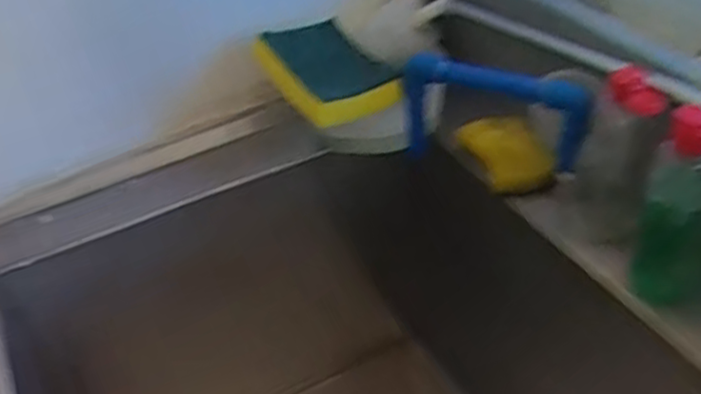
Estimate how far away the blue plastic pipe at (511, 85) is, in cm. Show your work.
Endpoints: (404, 88), (592, 109)
Physical size ~ 18.1 cm
Apparent size = sqrt((592 - 404)**2 + (109 - 88)**2) = 189 px
Focal length ~ 720 px
Distance from the camera = focal length * physical size / apparent size = 720 * 18.1 / 189 = 69.0 cm
